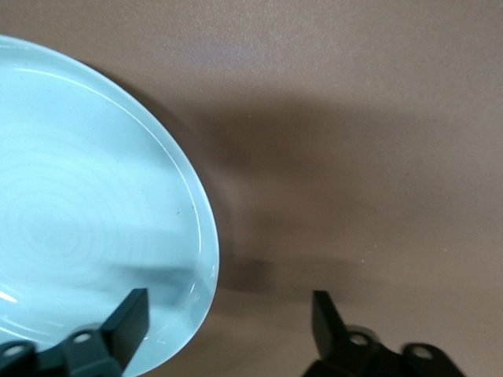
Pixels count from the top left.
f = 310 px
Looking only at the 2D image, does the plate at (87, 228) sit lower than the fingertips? No
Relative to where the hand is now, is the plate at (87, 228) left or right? Left
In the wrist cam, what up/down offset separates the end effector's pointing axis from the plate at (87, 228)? Up 39 mm
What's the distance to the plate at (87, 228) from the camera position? 161 mm
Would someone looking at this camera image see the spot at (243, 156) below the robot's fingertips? No
